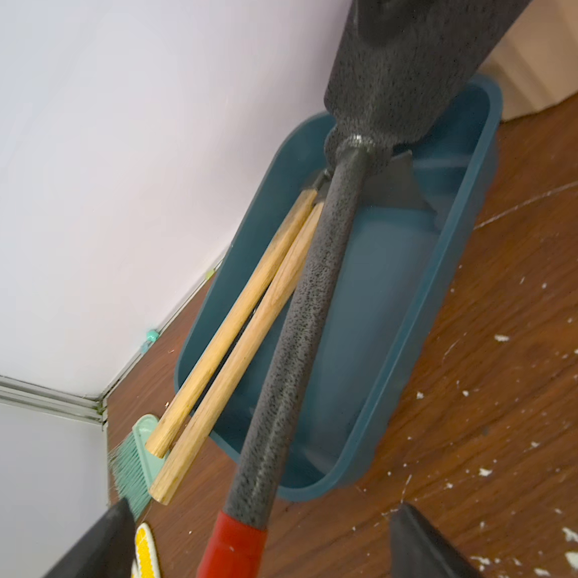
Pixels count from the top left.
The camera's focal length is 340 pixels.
Q: I want to know how far the dark speckled metal shaft is from the camera. (in cm)
A: 17.3 centimetres
Q: How wide should I open the fingers to get around the dark speckled metal shaft (cm)?
A: 2.1 centimetres
Q: Before I go further, how long is the dark speckled metal shaft (cm)?
A: 21.3 centimetres
